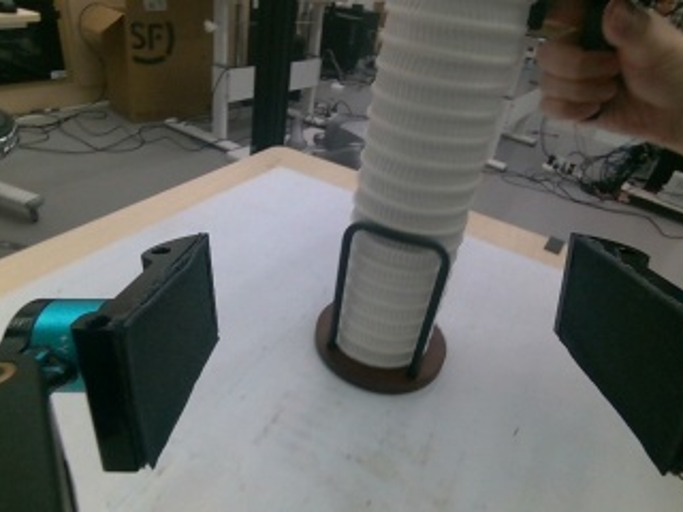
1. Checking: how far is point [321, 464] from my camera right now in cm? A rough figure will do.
29
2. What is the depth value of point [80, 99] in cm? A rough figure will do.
249
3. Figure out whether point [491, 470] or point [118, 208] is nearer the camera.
point [491, 470]
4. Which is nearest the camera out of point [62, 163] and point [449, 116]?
point [449, 116]
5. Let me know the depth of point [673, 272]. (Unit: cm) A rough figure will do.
200
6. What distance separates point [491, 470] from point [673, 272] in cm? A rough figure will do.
218
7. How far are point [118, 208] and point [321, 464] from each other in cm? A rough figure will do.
164
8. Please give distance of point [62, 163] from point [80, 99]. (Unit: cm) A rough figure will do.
77
